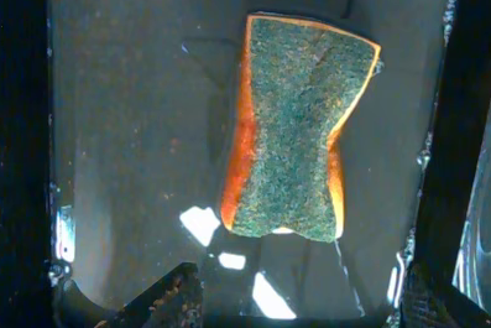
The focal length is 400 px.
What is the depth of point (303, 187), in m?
0.166
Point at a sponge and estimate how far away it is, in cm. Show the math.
Position in the image: (307, 66)
Edge pixels: (285, 230), (315, 22)
Size in pixels = √((315 - 285)² + (230 - 22)²) = 210 px
Physical size ≈ 8.6 cm
Distance from the camera = focal length · physical size / size in pixels = 400 · 8.6 / 210 = 16.4 cm
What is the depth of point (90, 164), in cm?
18.3
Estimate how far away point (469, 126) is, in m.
0.171
